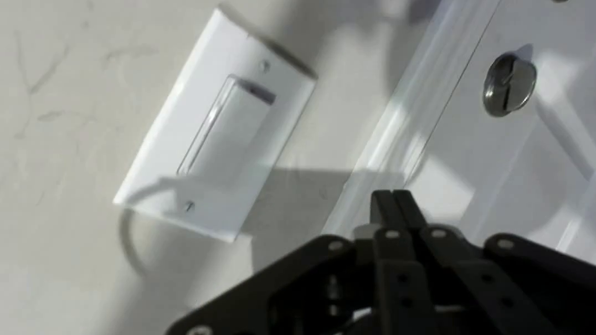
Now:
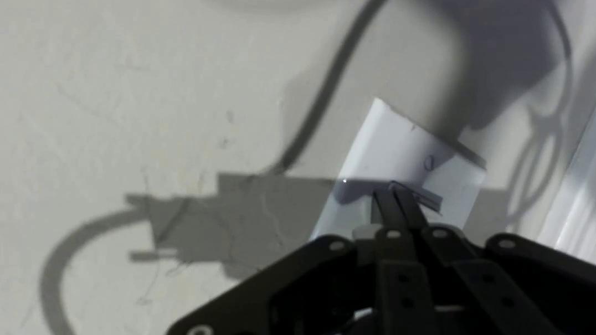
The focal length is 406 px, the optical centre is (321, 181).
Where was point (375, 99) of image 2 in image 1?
[215, 10]
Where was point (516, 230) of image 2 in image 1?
[346, 135]
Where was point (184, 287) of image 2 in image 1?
[54, 133]
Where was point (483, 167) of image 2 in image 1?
[313, 76]
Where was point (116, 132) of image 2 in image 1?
out of view
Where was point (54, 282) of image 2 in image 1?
out of view
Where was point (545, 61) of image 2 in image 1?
[369, 1]
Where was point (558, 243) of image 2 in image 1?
[379, 148]
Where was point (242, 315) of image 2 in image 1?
on the gripper
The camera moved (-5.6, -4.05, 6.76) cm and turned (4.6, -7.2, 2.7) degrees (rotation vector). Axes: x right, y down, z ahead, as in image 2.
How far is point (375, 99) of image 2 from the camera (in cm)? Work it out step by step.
In image 1: (215, 10)
Lens distortion: small
With the camera's turn undone = (215, 10) rotated by (-4.6, 7.2, -2.7) degrees = (264, 55)
Parallax in x = 264 - 375 = -111 px
Pixels from centre = 264 - 321 = -57 px
Depth = (focal length · move right - pixels from centre · move ahead) / parallax = (406 · (-5.6) - (-57) · 6.76) / (-111) = (-2273.6 - (-385.32)) / (-111) = -1888.28 / (-111) = 17.0 cm
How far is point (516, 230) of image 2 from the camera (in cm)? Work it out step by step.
In image 1: (346, 135)
Lens distortion: small
With the camera's turn undone = (346, 135) rotated by (-4.6, 7.2, -2.7) degrees = (396, 165)
Parallax in x = 396 - 516 = -120 px
Pixels from centre = 396 - 321 = 75 px
Depth = (focal length · move right - pixels from centre · move ahead) / parallax = (406 · (-5.6) - 75 · 6.76) / (-120) = (-2273.6 - 507) / (-120) = -2780.6 / (-120) = 23.2 cm
